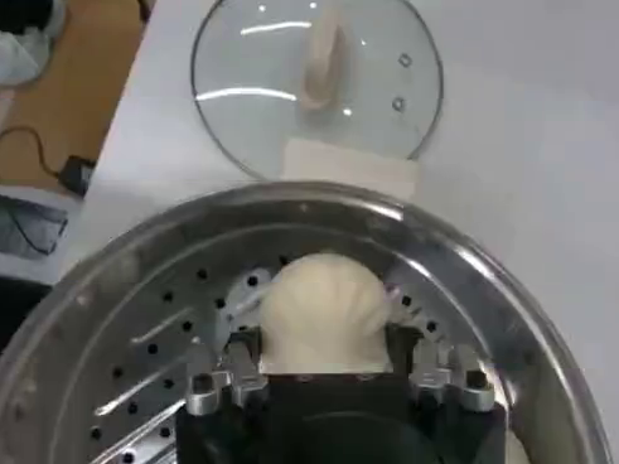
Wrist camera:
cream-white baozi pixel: (322, 313)
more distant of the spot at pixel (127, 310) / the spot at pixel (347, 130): The spot at pixel (347, 130)
